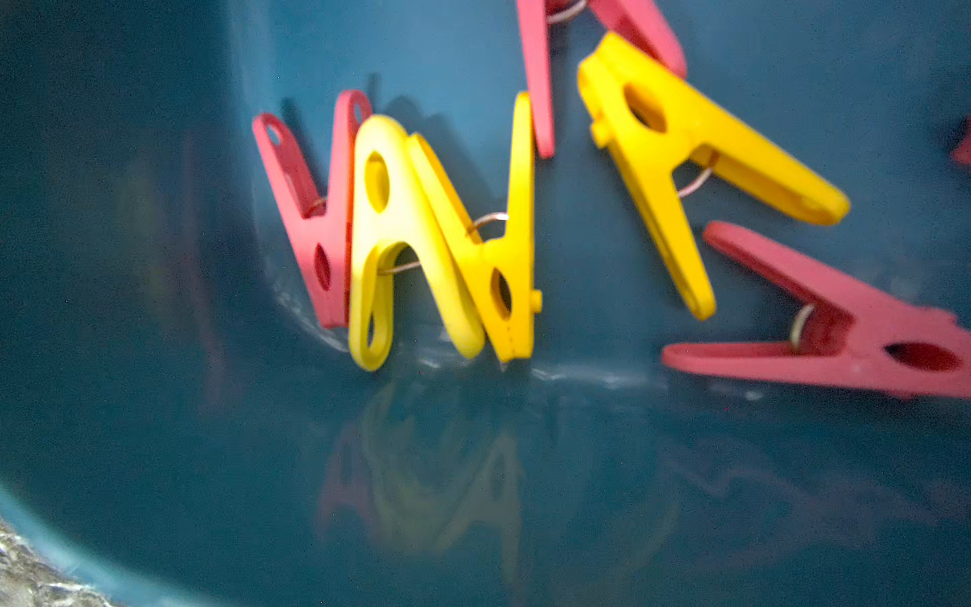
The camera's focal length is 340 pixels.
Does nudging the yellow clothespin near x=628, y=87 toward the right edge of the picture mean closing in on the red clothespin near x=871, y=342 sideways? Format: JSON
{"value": "yes"}
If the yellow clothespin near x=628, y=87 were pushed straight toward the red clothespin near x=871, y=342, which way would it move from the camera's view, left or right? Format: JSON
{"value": "right"}
